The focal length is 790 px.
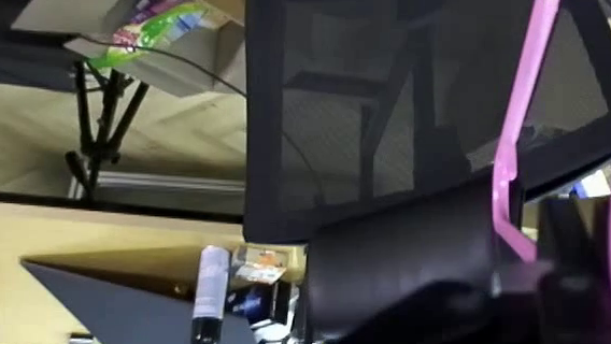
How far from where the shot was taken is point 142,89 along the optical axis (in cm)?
219.9

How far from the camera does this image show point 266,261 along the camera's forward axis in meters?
1.529

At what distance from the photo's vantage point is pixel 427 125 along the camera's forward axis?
0.923 m

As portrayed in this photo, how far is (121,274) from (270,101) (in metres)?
0.729

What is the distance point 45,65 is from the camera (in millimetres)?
2219

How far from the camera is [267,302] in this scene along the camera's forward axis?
1.620 metres

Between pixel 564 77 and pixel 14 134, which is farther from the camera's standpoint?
pixel 14 134

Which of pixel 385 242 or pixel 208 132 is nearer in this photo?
pixel 385 242

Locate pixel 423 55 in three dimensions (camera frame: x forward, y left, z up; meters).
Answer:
(0.959, -0.145, 0.144)

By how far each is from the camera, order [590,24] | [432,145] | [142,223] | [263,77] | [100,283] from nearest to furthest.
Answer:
[590,24] < [432,145] < [263,77] < [142,223] < [100,283]

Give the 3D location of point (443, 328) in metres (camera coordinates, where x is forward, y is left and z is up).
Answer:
(0.111, -0.020, -0.022)

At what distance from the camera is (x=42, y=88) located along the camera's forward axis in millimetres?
2327

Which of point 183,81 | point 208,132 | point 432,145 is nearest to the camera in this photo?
point 432,145

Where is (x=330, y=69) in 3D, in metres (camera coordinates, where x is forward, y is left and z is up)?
(1.030, -0.034, 0.133)

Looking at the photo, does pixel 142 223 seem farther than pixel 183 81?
No

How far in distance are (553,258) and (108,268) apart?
155.8 cm

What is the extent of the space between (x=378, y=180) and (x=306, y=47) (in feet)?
0.757

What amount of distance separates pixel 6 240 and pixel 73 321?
428mm

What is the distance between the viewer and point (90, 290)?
164.8cm

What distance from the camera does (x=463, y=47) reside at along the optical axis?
93.0 cm

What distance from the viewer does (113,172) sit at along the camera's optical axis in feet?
9.580

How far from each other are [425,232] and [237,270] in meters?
0.776

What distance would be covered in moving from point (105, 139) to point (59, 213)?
72.0 centimetres
